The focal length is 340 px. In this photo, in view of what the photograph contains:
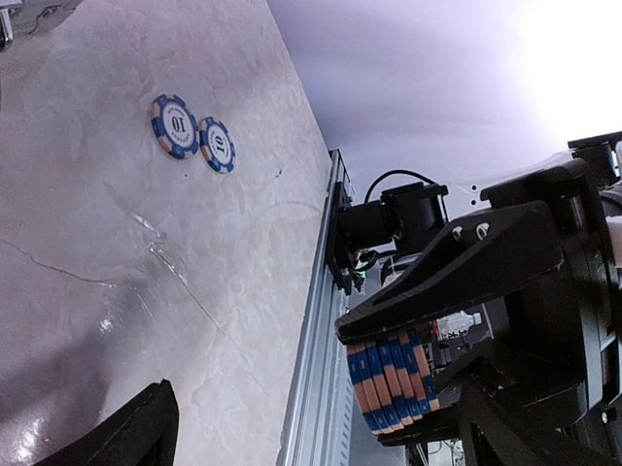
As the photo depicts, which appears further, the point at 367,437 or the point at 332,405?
the point at 367,437

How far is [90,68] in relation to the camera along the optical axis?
0.12m

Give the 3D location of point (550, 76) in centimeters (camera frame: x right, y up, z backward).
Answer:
(43.2, 28.5, -47.3)

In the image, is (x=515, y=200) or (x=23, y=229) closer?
(x=23, y=229)

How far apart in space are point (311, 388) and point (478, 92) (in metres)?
0.54

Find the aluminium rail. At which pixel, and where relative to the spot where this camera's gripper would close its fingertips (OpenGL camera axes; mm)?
[316,320], offset (3, -32, -221)

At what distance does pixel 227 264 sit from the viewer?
0.653ft

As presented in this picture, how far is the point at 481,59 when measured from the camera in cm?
48.6

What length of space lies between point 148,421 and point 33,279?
5.8cm

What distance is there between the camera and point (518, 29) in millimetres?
437

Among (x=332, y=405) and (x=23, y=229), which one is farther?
(x=332, y=405)

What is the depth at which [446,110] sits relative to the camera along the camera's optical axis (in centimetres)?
55.4

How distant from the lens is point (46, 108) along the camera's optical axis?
0.314 ft

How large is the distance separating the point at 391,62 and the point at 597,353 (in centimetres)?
54.4

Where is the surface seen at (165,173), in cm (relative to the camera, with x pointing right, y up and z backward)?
(-7.5, 3.1, -16.3)

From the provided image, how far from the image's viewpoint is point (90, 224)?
0.11 m

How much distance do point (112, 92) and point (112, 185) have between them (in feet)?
0.15

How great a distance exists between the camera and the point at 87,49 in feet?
0.39
